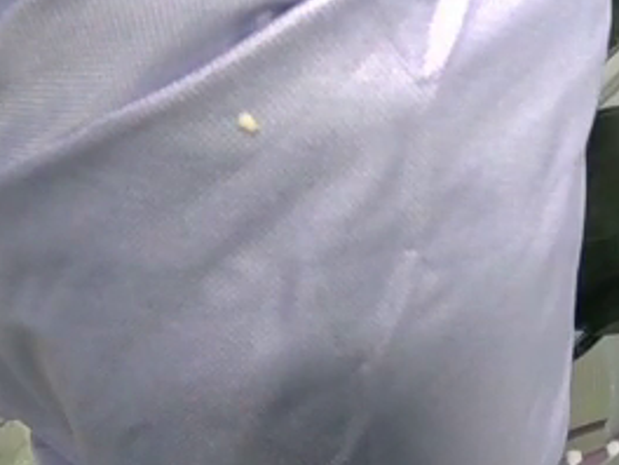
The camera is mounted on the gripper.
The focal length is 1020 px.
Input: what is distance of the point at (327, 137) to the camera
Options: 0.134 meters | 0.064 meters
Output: 0.064 meters
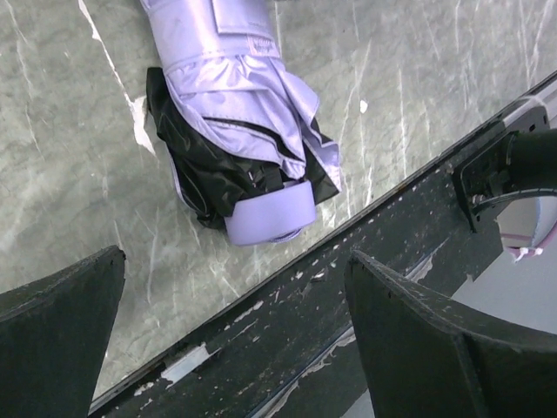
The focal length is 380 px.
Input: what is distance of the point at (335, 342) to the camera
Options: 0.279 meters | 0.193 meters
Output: 0.279 meters
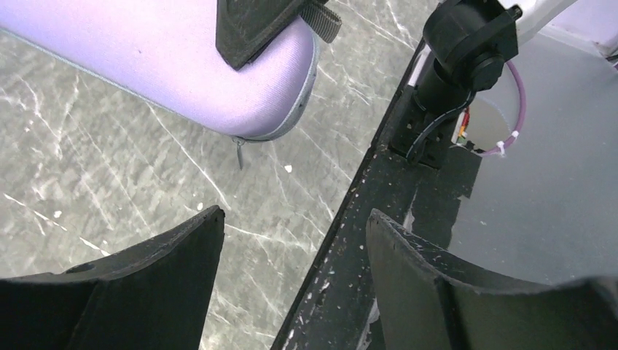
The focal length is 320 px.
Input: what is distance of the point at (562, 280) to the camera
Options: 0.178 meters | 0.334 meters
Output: 0.334 meters
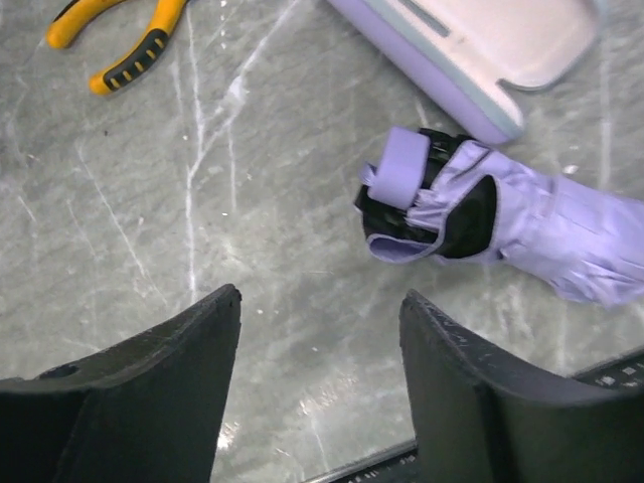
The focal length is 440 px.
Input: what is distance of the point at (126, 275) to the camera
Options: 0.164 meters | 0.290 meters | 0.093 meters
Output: 0.290 meters
